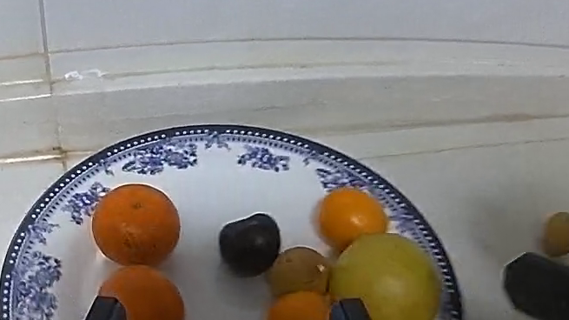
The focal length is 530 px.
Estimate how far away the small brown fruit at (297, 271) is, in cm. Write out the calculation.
Real size ≈ 2.7 cm
Edges: (268, 272), (328, 270)
Size in pixels = sqrt((328 - 268)^2 + (272 - 270)^2) = 60 px
Depth = focal length * real size / size in pixels = 530 * 2.7 / 60 = 23.9 cm
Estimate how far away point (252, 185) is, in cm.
29.7
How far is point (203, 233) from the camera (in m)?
0.271
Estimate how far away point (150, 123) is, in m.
0.313
